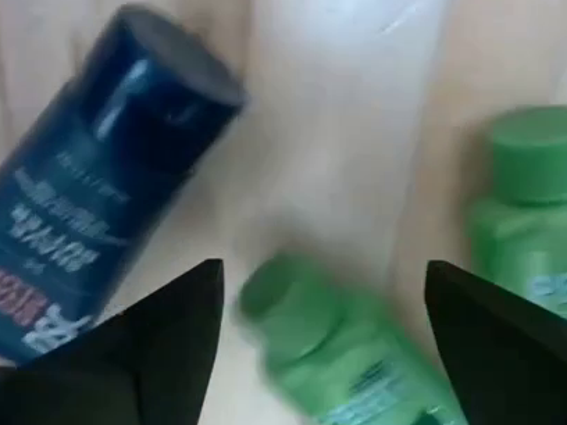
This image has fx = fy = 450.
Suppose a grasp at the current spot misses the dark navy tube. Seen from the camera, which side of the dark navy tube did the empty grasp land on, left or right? right
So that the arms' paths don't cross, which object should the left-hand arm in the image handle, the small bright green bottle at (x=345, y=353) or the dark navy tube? the dark navy tube
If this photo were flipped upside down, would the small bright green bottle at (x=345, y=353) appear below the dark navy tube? no
